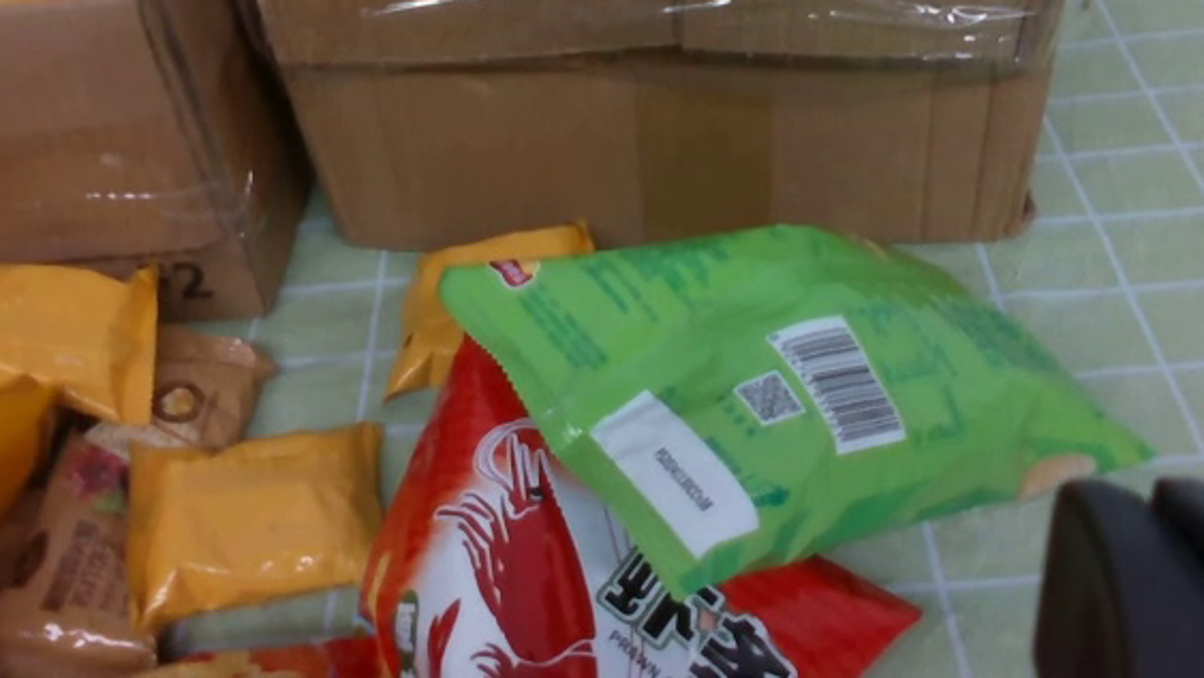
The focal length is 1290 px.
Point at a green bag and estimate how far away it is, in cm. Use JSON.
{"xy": [779, 371], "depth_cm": 34.0}
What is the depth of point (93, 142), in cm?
44.2
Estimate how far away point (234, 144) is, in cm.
47.0
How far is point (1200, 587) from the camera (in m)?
0.095
